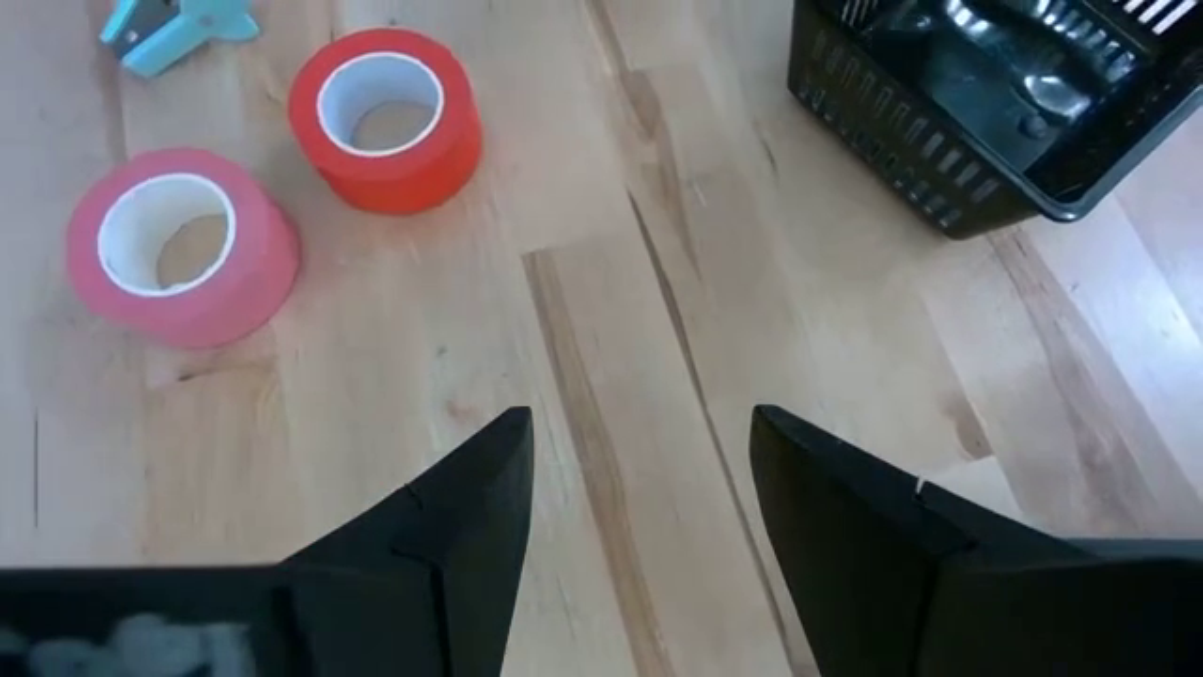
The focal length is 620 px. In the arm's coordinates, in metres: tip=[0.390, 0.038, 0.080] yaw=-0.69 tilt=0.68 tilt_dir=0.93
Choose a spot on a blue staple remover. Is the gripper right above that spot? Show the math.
Blue staple remover: pixel (156, 29)
Spot straight below the gripper: (642, 485)
Offset right in the picture ≈ -0.178 m
Offset up in the picture ≈ 0.163 m
Picture right, in the arm's axes = (cos(yaw), sin(yaw)) = (cos(-0.69), sin(-0.69)) = (0.771, -0.637)
Picture up, in the arm's axes = (-sin(yaw), cos(yaw)) = (0.637, 0.771)
Move = offset right × picture right + offset up × picture up = -0.178 × (0.771, -0.637) + 0.163 × (0.637, 0.771) = (-0.033, 0.239) m
Target = tip + move = (0.390, 0.038) + (-0.033, 0.239) = (0.357, 0.277) m
Length of the move = √((-0.033)² + 0.239²) = 0.241 m
Lined up (within 0.02 m)? 0.241 ≥ 0.02, so no
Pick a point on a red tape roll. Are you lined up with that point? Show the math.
Red tape roll: pixel (382, 66)
Spot straight below the gripper: (642, 485)
Offset right in the picture ≈ -0.089 m
Offset up in the picture ≈ 0.141 m
Picture right, in the arm's axes = (cos(yaw), sin(yaw)) = (cos(-0.69), sin(-0.69)) = (0.771, -0.637)
Picture up, in the arm's axes = (-sin(yaw), cos(yaw)) = (0.637, 0.771)
Move = offset right × picture right + offset up × picture up = -0.089 × (0.771, -0.637) + 0.141 × (0.637, 0.771) = (0.021, 0.165) m
Target = tip + move = (0.390, 0.038) + (0.021, 0.165) = (0.411, 0.203) m
Length of the move = √(0.021² + 0.165²) = 0.166 m
Lined up (within 0.02 m)? 0.166 ≥ 0.02, so no
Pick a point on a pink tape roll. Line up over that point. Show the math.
Pink tape roll: pixel (177, 185)
Spot straight below the gripper: (642, 485)
Offset right in the picture ≈ -0.151 m
Offset up in the picture ≈ 0.093 m
Picture right, in the arm's axes = (cos(yaw), sin(yaw)) = (cos(-0.69), sin(-0.69)) = (0.771, -0.637)
Picture up, in the arm's axes = (-sin(yaw), cos(yaw)) = (0.637, 0.771)
Move = offset right × picture right + offset up × picture up = -0.151 × (0.771, -0.637) + 0.093 × (0.637, 0.771) = (-0.057, 0.168) m
Target = tip + move = (0.390, 0.038) + (-0.057, 0.168) = (0.333, 0.206) m
Length of the move = √((-0.057)² + 0.168²) = 0.177 m
Already lined up (within 0.02 m)? 0.177 ≥ 0.02, so no
